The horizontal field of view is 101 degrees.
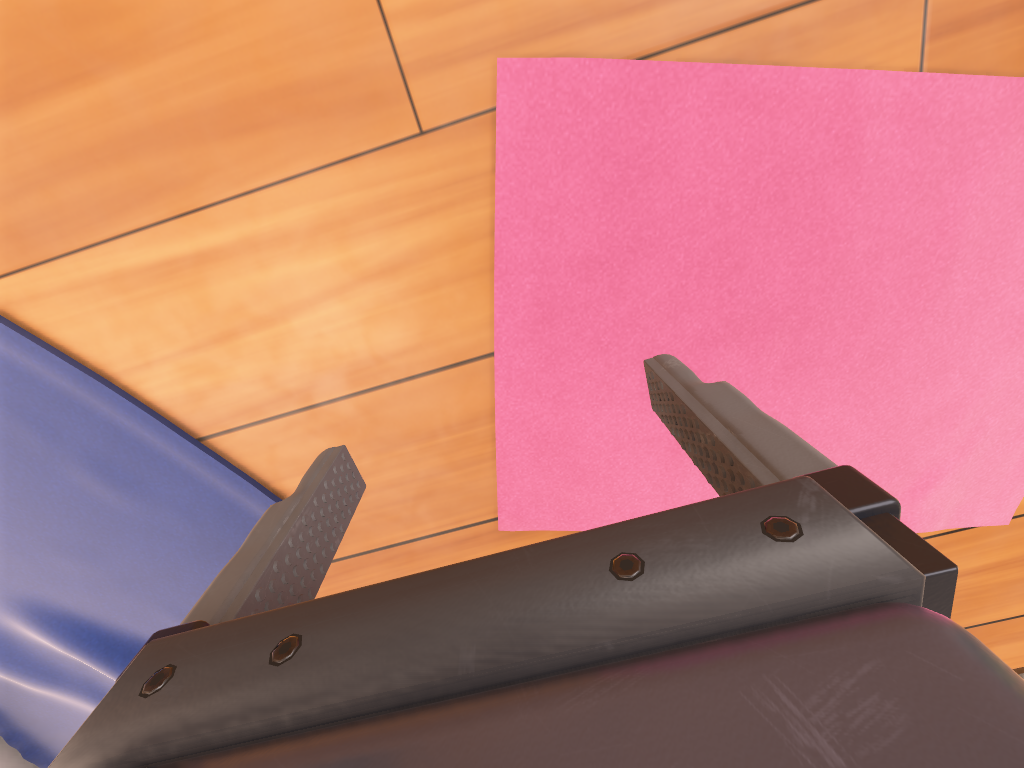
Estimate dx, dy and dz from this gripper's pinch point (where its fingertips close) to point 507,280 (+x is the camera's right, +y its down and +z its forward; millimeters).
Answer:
(3, -69, 63)

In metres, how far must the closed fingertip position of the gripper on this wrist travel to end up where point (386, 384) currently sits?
0.108

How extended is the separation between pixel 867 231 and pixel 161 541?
1.468ft

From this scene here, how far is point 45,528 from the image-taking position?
0.872 ft

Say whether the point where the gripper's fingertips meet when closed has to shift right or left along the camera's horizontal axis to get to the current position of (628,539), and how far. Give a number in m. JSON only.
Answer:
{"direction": "right", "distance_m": 0.022}

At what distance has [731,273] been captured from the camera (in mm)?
221

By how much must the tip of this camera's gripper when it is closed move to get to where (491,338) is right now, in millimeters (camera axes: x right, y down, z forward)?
(-6, -40, 76)

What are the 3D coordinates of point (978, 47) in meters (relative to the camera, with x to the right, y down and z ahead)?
(0.206, -0.148, 0.187)

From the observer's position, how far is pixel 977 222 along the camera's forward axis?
0.215m

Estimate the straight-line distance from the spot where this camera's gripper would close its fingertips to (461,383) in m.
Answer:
0.090

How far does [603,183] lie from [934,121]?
155mm

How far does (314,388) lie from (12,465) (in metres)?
0.186

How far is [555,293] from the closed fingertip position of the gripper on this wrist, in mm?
96

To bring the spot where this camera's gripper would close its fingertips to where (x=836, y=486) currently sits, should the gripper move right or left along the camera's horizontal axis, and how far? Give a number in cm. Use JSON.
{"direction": "right", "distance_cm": 6.1}

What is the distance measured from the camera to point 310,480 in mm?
136

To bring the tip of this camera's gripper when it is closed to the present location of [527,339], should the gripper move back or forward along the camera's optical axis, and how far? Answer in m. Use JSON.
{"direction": "forward", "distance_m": 0.076}

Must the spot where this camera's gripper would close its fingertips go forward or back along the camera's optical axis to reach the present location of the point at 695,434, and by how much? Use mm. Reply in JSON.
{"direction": "back", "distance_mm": 45}

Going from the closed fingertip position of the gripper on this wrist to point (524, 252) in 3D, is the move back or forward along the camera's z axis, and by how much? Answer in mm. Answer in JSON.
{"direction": "forward", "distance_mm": 58}

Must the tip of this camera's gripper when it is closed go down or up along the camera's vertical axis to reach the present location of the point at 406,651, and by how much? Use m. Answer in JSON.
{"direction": "down", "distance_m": 0.020}

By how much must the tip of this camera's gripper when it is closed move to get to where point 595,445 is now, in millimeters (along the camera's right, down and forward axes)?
(56, 22, 104)
